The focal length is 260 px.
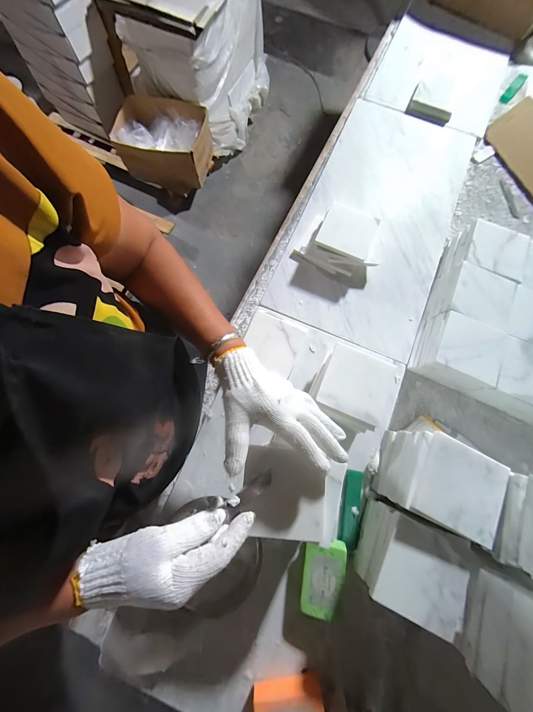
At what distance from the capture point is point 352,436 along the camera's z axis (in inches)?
17.69

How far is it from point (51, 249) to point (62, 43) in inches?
64.43

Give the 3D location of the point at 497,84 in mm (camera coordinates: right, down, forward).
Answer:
(569, -666, 630)

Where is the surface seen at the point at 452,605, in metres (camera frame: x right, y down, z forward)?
(0.220, 0.294, 0.303)

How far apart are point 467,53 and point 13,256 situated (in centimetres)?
99.0

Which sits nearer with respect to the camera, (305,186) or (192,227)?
(305,186)

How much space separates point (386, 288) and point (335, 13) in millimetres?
1920

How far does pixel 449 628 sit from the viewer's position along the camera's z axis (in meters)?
0.296

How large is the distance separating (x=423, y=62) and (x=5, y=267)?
973 millimetres

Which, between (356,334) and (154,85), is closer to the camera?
(356,334)

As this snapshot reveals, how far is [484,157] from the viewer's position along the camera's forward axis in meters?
0.598

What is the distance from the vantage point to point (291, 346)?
1.516 ft

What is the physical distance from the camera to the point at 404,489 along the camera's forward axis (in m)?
0.331

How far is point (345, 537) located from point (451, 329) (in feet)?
1.242

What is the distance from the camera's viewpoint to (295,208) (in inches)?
23.48

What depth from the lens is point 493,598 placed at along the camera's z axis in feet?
0.935

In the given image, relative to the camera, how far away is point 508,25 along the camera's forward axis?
739mm

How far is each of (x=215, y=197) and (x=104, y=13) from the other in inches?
31.03

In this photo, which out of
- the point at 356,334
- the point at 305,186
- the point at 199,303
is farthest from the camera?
the point at 305,186

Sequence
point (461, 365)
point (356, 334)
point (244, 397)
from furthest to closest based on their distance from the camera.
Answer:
point (356, 334) > point (461, 365) > point (244, 397)

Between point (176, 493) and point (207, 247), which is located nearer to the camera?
point (176, 493)

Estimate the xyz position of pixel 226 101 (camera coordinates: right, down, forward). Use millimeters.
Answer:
(-220, -1388, 1401)

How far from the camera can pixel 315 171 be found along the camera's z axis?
620 millimetres
